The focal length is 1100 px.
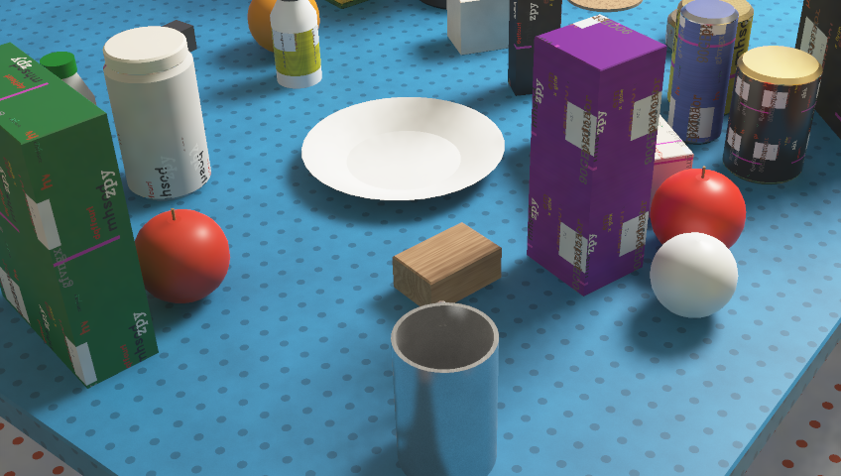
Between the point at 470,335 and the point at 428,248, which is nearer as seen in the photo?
the point at 470,335

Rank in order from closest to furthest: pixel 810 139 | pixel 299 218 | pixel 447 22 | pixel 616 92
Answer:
pixel 616 92 → pixel 299 218 → pixel 810 139 → pixel 447 22

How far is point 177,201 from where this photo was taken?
1.027 metres

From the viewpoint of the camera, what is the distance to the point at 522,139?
1.104 m

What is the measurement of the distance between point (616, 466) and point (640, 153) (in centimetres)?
24.7

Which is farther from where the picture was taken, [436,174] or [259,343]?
[436,174]

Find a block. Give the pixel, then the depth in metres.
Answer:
[447, 266], 0.877 metres

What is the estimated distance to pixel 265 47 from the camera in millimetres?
1259

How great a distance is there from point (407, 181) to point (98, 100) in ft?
1.268

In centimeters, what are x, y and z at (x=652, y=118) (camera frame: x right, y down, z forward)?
(17.6, -9.1, 83.7)

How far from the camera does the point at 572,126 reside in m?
0.825

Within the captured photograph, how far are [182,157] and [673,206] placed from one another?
440 mm

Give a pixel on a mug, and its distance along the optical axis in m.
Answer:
[442,400], 0.682 m

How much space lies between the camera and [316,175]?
3.349 feet

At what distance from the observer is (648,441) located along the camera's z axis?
0.761 metres

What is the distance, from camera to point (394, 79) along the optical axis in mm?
1218

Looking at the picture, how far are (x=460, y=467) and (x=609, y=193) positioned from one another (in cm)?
25.6

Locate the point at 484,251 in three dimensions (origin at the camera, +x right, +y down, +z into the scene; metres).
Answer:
(0.052, 0.011, 0.892)

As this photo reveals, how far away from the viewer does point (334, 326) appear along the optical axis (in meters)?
0.872
